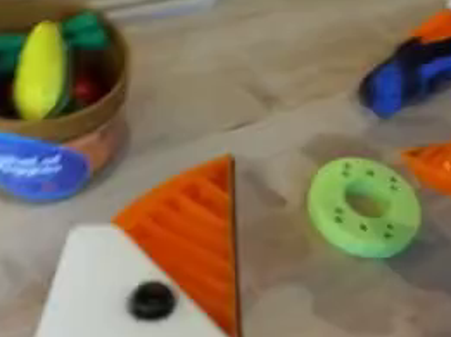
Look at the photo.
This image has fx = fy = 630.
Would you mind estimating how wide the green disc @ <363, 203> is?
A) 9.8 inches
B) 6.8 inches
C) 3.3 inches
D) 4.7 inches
C) 3.3 inches
